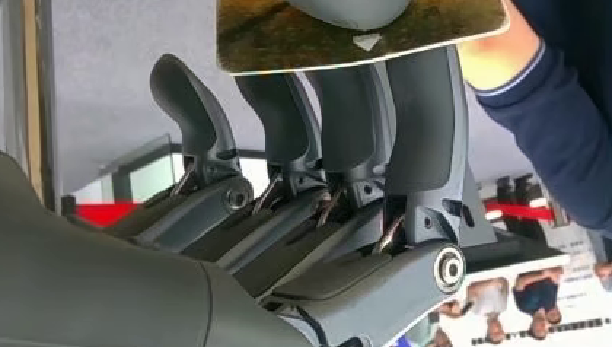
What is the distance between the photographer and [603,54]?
1.479 ft

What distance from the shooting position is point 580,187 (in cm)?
45.7

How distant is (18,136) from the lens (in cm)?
90.7

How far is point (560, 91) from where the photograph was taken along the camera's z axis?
42.9 cm

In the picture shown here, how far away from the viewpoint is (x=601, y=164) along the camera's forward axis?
1.457 ft

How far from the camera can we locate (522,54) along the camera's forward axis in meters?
0.416

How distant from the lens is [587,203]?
46.3 centimetres
